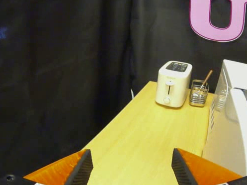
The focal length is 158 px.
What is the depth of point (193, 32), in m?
0.714
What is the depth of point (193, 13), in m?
0.673
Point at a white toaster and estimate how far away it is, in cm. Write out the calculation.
Position in the image: (173, 83)
Endpoints: (157, 81), (188, 86)
Apparent span = √((188 - 157)² + (86 - 81)²) = 31 px
Real span ≈ 12.6 cm
Distance from the camera = focal length × real span / apparent span = 158 × 12.6 / 31 = 64.2 cm
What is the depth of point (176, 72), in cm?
59.3
